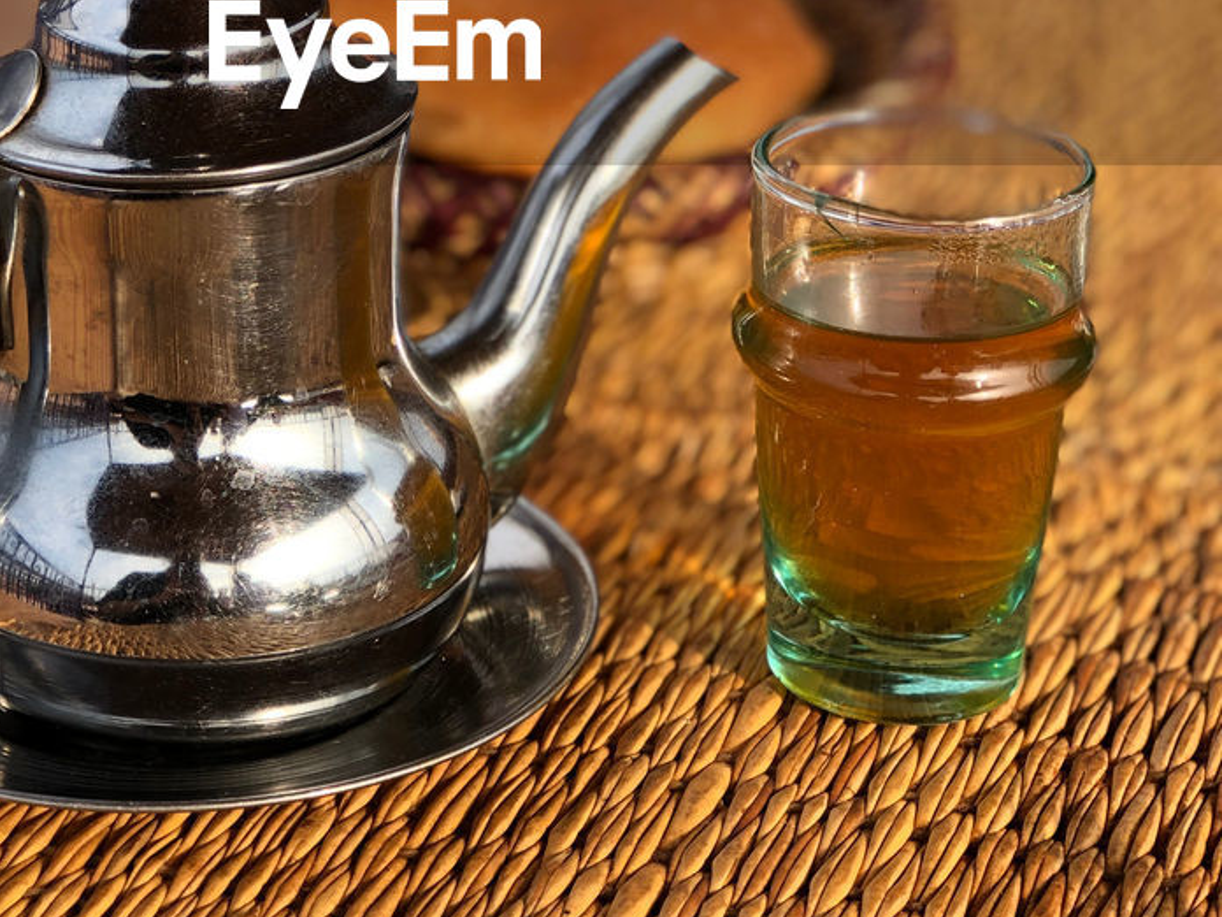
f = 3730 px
| distance from camera to the silver teapot (inches) | 22.1 |
| the glass of tea distance to camera (inches) | 23.2 |
| the spot at pixel <796, 620> z distance from camera (inches) | 24.1 |
| the teapot lid distance to camera (inches) | 22.1 |
| Distance (the silver teapot at <179, 329>, the glass of tea at <910, 394>) (inches) | 4.6 |
